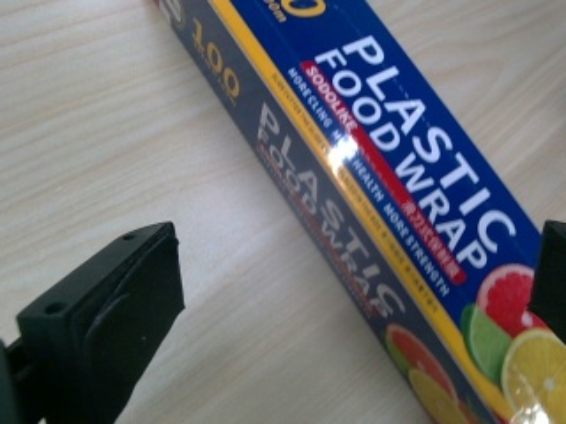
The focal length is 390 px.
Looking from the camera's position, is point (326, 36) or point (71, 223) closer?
point (326, 36)

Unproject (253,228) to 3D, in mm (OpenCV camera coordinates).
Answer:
(-12, 7, 161)

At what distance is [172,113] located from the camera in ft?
0.56

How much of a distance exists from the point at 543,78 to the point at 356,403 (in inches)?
8.11

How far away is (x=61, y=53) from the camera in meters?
0.17

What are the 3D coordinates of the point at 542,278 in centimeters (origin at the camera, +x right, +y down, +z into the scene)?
(5.8, 1.5, 8.1)

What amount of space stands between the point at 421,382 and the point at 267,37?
0.433 feet

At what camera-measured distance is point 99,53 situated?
175 mm

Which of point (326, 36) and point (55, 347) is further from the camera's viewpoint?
point (326, 36)

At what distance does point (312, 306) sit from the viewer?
155mm

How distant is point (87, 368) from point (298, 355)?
100 millimetres

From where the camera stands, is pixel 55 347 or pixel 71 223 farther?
pixel 71 223

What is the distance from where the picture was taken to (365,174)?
115 millimetres

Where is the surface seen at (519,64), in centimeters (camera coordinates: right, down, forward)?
(13.7, -8.6, 20.9)

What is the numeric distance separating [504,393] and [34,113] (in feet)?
0.64

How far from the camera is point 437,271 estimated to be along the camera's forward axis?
0.358ft

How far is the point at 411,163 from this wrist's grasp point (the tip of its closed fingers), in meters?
0.03

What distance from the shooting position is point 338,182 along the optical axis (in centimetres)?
11.6

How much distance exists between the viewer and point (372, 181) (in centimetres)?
11.5

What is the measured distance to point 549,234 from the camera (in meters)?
0.08

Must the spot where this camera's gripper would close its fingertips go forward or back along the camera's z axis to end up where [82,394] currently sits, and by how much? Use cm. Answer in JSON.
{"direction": "back", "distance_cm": 5.1}

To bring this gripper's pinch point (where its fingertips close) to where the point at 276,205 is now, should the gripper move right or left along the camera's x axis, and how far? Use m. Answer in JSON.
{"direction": "left", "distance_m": 0.023}

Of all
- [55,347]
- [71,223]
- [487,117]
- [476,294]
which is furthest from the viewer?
[487,117]

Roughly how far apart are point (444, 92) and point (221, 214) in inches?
5.20

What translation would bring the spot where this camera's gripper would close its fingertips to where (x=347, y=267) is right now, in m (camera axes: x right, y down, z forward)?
(0.004, 0.013, 0.031)

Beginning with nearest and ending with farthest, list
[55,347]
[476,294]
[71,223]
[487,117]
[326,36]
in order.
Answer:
[55,347], [476,294], [326,36], [71,223], [487,117]

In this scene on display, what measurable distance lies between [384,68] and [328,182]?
0.05 meters
